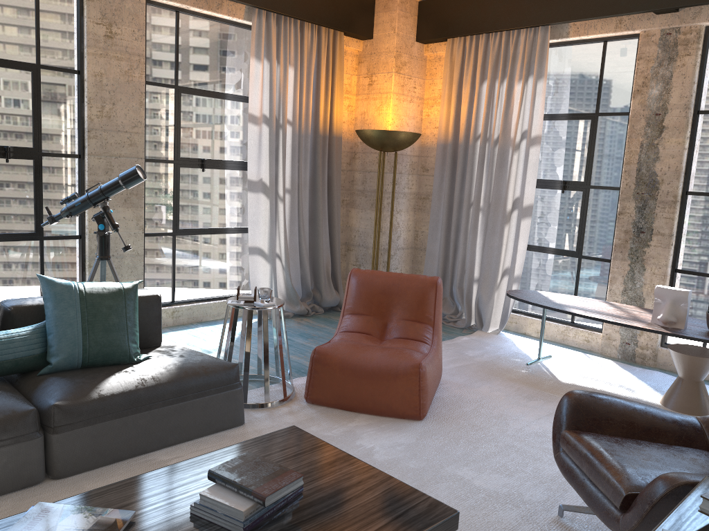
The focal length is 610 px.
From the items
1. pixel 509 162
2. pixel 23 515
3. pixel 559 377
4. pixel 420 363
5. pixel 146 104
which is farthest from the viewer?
pixel 509 162

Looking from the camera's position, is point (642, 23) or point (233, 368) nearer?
point (233, 368)

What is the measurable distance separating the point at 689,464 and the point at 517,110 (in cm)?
392

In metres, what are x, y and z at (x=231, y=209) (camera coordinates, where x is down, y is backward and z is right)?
(-0.53, -5.76, -1.15)

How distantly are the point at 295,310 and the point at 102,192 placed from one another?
7.62 ft

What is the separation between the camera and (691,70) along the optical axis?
185 inches

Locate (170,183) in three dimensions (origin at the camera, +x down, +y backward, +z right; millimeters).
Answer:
(-706, -5285, -1582)

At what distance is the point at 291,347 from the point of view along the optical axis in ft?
16.4

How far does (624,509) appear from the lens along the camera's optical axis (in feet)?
6.95

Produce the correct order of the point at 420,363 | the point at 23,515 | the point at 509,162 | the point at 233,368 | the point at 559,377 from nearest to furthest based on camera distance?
the point at 23,515 → the point at 233,368 → the point at 420,363 → the point at 559,377 → the point at 509,162

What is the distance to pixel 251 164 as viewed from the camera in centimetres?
561

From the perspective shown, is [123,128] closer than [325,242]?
Yes

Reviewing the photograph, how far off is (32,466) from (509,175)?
442 centimetres

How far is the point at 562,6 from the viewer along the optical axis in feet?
17.1

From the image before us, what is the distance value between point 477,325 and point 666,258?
68.2 inches

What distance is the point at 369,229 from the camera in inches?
258

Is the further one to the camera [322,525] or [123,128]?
[123,128]

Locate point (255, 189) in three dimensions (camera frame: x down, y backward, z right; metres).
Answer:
(-0.70, -5.68, -0.92)

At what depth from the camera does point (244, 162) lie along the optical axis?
5.78 meters

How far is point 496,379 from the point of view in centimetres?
444

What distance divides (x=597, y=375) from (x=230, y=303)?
289cm

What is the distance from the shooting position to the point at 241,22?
5.48m

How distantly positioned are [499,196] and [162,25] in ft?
10.8
